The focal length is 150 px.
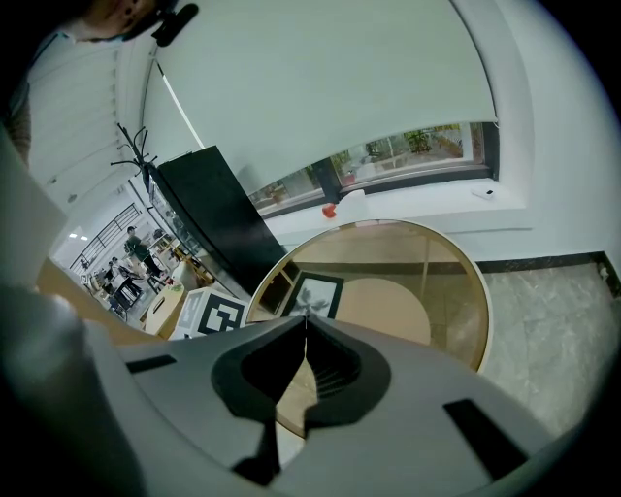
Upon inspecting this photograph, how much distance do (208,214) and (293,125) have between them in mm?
608

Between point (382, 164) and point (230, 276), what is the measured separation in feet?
3.59

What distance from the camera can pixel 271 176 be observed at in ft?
2.88

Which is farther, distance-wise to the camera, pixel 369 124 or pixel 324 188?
pixel 324 188

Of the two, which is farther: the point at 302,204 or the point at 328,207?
the point at 302,204

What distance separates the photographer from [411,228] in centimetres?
38.9

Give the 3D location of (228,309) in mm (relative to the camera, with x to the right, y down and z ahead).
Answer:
(-108, 81, 172)

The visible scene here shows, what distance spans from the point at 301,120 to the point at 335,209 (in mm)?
482

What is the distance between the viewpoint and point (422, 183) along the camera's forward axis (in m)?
0.62

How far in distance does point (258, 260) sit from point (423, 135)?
1186 millimetres

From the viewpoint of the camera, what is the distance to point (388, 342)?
0.210 ft

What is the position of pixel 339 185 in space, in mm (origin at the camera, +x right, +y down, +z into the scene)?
(179, -388, 875)

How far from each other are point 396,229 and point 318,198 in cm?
63.8

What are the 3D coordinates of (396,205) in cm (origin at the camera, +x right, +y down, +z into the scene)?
(39.2, -19.4, 60.5)

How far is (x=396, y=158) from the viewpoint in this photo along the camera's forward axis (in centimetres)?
71.6

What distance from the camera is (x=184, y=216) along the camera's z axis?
54.3cm

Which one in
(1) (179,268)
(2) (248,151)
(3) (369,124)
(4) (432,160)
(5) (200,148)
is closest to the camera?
(3) (369,124)

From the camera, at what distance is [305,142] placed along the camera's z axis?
0.65 m

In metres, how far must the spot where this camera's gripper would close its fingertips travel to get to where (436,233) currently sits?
0.41

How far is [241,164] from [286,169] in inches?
15.20

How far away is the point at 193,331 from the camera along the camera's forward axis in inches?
5.14

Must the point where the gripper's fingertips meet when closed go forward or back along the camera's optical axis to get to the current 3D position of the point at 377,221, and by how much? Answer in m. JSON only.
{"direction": "forward", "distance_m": 0.366}

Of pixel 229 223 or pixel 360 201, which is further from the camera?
pixel 229 223

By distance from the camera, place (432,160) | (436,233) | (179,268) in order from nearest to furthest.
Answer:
(436,233) → (432,160) → (179,268)

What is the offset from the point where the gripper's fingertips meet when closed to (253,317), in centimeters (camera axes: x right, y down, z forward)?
(-17.3, 17.0, 31.7)

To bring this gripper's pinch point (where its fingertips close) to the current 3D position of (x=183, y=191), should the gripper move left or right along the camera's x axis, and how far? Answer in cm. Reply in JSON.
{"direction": "left", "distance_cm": 56.8}

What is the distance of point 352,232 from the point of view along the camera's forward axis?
54.4 cm
